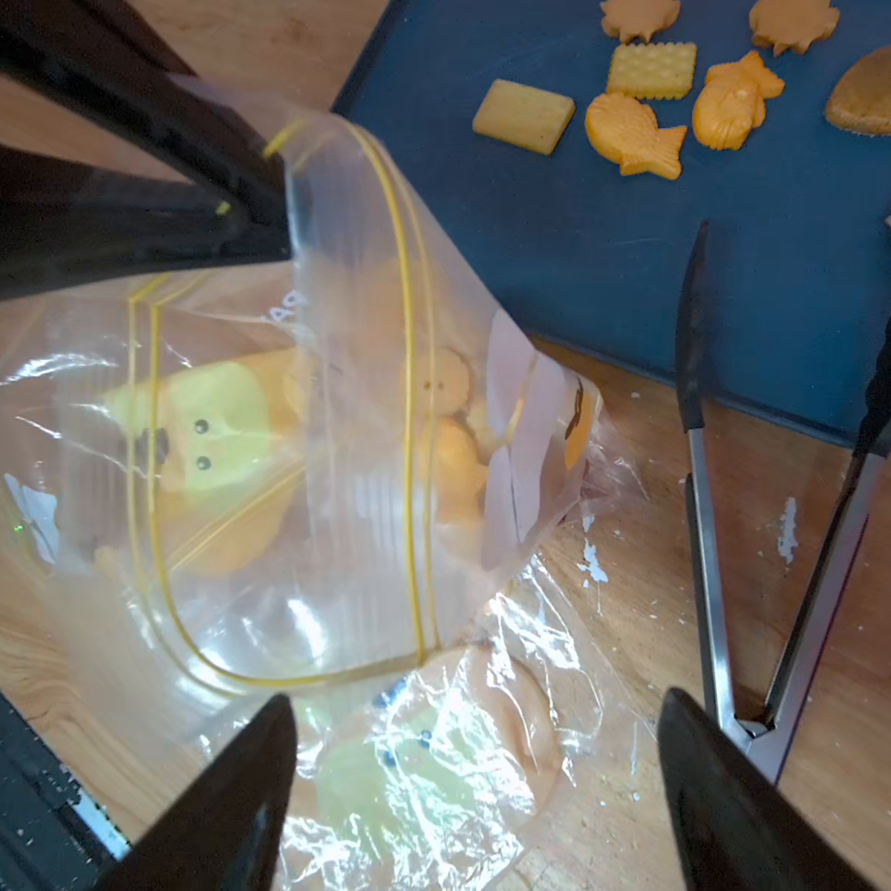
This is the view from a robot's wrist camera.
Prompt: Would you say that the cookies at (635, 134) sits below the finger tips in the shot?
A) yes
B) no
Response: B

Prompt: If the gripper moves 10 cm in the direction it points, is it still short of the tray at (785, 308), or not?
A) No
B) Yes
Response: B

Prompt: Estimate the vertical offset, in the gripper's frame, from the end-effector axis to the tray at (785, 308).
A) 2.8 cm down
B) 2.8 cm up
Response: B

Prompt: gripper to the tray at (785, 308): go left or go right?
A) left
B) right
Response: B

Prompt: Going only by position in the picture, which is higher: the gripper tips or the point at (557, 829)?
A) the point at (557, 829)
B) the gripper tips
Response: B

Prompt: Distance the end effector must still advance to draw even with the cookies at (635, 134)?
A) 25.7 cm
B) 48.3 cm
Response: A

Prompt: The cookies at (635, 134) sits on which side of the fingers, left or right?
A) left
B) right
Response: B

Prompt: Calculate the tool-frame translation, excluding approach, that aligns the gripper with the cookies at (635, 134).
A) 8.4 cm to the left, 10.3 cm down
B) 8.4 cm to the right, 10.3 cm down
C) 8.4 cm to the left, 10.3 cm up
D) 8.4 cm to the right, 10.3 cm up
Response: D

